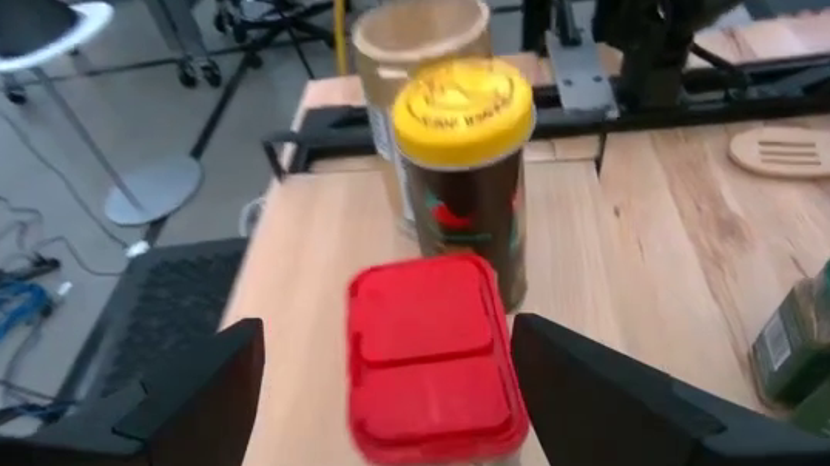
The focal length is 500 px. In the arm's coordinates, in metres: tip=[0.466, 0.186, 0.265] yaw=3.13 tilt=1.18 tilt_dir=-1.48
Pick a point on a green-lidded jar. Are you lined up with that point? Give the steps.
Green-lidded jar: at (801, 347)
Spot straight below the gripper: (419, 414)
Gap right in the image ≈ 0.199 m
Gap up in the image ≈ 0.096 m
Image right, in the arm's axes = (cos(yaw), sin(yaw)) = (cos(3.13), sin(3.13)) = (-1.000, 0.012)
Image up, in the arm's axes = (-sin(yaw), cos(yaw)) = (-0.012, -1.000)
Move = gap right × image right + gap up × image up = 0.199 × (-1.000, 0.012) + 0.096 × (-0.012, -1.000) = (-0.200, -0.094) m
Target = tip + move = (0.466, 0.186) + (-0.200, -0.094) = (0.266, 0.092) m
Length of the move = √((-0.200)² + (-0.094)²) = 0.221 m
Lined up (within 0.02 m)? 0.221 ≥ 0.02, so no
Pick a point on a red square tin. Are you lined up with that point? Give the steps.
Red square tin: at (435, 374)
Spot straight below the gripper: (419, 414)
Gap right in the image ≈ 0.006 m
Gap up in the image ≈ 0.011 m
Image right, in the arm's axes = (cos(yaw), sin(yaw)) = (cos(3.13), sin(3.13)) = (-1.000, 0.012)
Image up, in the arm's axes = (-sin(yaw), cos(yaw)) = (-0.012, -1.000)
Move = gap right × image right + gap up × image up = 0.006 × (-1.000, 0.012) + 0.011 × (-0.012, -1.000) = (-0.006, -0.011) m
Target = tip + move = (0.466, 0.186) + (-0.006, -0.011) = (0.460, 0.175) m
Length of the move = √((-0.006)² + (-0.011)²) = 0.013 m
Lined up (within 0.02 m)? 0.013 < 0.02, so yes
